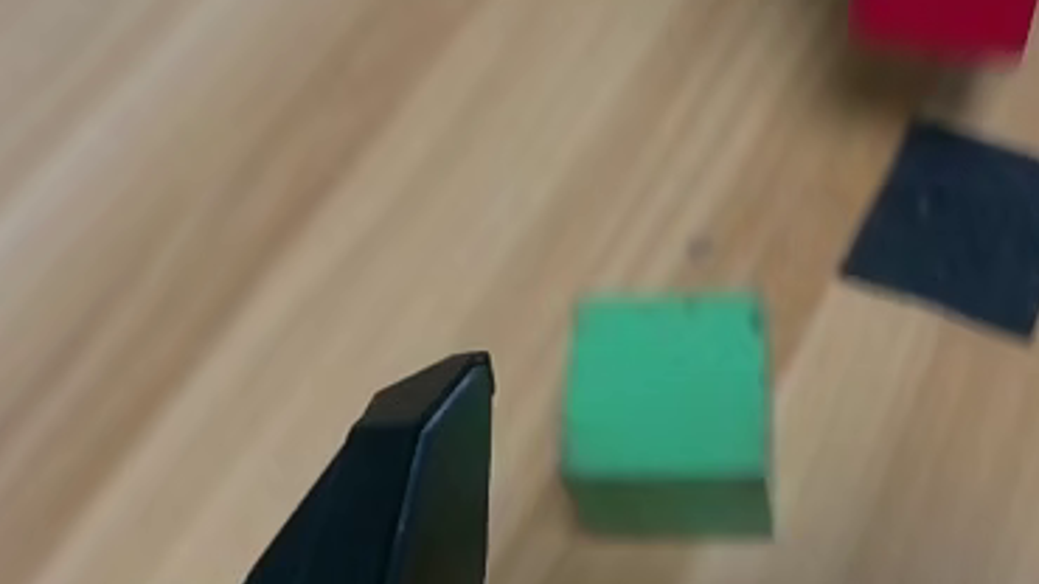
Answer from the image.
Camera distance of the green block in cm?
21.8 cm
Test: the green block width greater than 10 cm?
no
